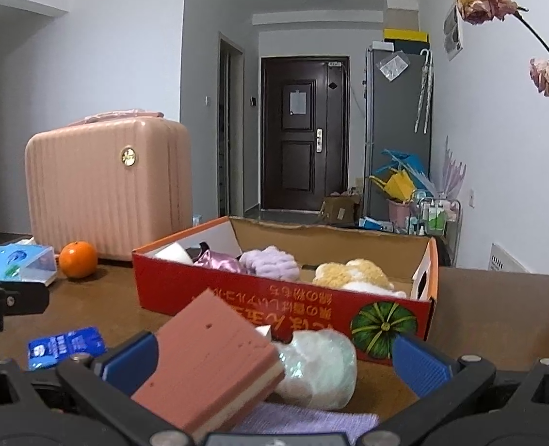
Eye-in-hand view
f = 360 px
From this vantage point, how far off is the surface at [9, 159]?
I'd estimate 3211 mm.
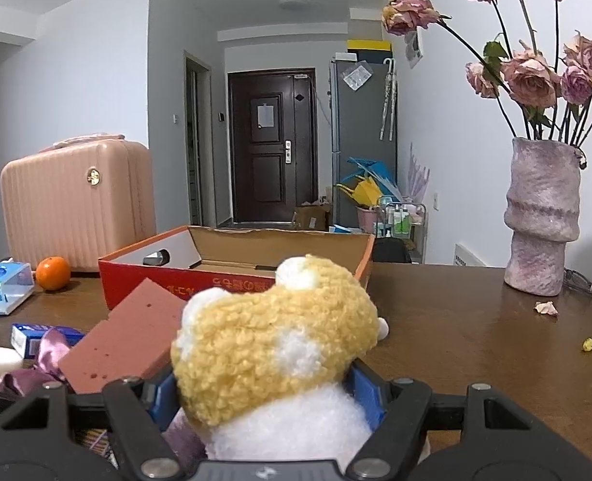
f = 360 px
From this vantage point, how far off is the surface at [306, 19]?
I'd estimate 3848 mm.
